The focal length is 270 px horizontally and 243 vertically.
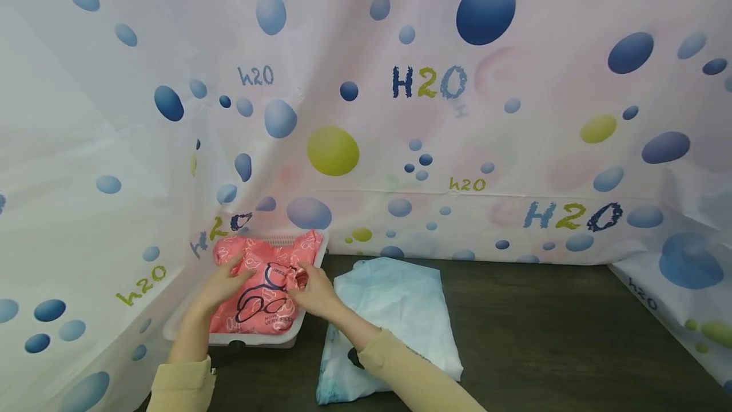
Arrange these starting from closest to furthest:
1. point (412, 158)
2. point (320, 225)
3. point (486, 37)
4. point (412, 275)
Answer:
1. point (486, 37)
2. point (412, 158)
3. point (412, 275)
4. point (320, 225)

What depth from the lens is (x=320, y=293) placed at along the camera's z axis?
0.447 meters

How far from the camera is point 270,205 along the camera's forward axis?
0.716 meters

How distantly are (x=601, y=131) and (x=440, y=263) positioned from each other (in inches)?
18.80

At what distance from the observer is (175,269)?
511mm

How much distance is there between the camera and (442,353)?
496 millimetres

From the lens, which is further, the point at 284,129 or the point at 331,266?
the point at 331,266

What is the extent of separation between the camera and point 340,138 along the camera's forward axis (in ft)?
1.908

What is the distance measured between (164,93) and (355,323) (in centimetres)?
51.1

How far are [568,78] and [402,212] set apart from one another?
0.425m

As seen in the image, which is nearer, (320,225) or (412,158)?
(412,158)

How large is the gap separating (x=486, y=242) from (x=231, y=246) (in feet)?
2.100

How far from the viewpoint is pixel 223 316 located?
1.719 feet

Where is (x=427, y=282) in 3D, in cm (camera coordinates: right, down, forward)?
(14.3, 20.4, 64.2)

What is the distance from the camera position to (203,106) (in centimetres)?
53.5

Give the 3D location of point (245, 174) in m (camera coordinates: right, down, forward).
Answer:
(-0.278, -0.079, 0.614)

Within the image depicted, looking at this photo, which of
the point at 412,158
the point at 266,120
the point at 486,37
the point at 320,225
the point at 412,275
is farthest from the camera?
the point at 320,225

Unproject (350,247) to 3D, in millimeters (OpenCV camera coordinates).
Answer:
(-47, 135, 776)

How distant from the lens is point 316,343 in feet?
1.945

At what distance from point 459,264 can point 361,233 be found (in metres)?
0.291

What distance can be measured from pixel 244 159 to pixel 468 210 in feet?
1.778

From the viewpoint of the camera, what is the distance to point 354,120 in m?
0.562

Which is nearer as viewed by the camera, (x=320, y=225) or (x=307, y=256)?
(x=307, y=256)
